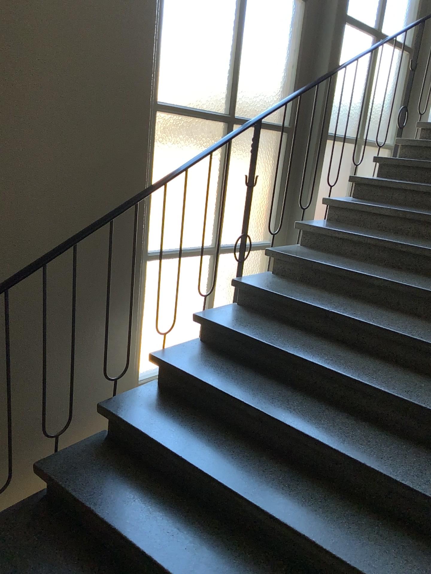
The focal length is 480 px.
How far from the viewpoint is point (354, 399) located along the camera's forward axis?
2078 millimetres

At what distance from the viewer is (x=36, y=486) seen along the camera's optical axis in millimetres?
2410

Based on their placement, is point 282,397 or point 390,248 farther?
point 390,248

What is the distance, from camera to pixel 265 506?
1689mm

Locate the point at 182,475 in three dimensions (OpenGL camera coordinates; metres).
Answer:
(-0.13, -0.79, -1.94)

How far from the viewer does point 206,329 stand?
2580 mm

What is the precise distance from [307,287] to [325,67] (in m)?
1.72

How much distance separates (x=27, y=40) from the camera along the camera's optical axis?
1.93 meters

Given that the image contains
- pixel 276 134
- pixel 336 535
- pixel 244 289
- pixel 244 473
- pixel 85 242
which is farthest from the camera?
pixel 276 134

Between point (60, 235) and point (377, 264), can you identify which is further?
point (377, 264)

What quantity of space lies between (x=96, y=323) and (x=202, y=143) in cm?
134

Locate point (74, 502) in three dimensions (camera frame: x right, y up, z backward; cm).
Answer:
(-55, -86, -185)

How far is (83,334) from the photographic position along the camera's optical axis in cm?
248

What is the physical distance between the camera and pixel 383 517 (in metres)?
1.68

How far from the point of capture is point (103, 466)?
6.65ft

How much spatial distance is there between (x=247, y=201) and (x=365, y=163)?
61.3 inches

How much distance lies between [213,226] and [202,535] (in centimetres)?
154

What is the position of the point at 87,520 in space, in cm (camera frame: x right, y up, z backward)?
(-49, -92, -183)

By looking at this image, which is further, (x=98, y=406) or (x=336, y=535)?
(x=98, y=406)

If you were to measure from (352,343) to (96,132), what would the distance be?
63.4 inches

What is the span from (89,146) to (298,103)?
1428 mm

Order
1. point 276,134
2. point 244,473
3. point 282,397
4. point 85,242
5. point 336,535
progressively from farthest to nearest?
point 276,134
point 85,242
point 282,397
point 244,473
point 336,535

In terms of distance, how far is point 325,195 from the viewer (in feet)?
11.3
